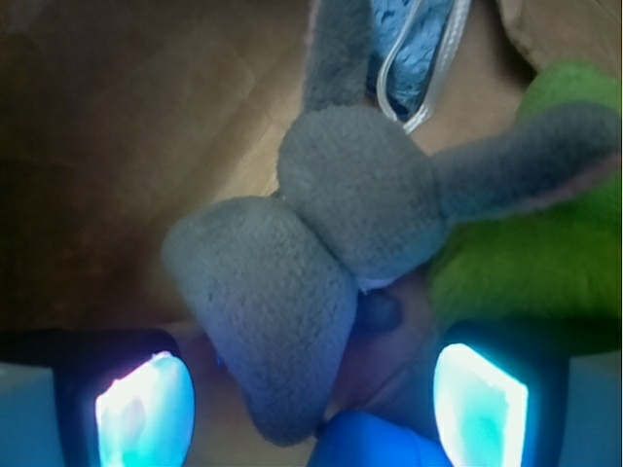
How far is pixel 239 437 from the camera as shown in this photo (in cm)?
8.4

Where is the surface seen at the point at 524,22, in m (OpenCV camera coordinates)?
(0.063, -0.060, 0.080)

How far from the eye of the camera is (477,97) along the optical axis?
8.5cm

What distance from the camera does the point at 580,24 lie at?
7.9 centimetres

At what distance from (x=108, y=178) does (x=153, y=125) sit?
0.019m

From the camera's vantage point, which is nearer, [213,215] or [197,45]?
[213,215]

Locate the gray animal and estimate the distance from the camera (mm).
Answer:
(332, 253), 58 mm

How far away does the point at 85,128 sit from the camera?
0.078m

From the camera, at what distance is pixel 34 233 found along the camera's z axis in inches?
3.11

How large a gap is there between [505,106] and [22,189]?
126 mm

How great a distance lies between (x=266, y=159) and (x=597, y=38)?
4.04 inches

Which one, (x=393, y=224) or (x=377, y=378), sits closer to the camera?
(x=393, y=224)

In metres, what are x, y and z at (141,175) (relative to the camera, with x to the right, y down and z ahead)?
(-0.045, -0.018, 0.091)

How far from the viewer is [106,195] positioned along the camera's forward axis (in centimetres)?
8.8

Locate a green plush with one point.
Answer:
(534,263)

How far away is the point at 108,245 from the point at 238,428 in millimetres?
64

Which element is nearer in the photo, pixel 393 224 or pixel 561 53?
pixel 393 224

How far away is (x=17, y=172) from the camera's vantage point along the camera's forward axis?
71 mm

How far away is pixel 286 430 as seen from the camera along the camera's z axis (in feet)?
0.200
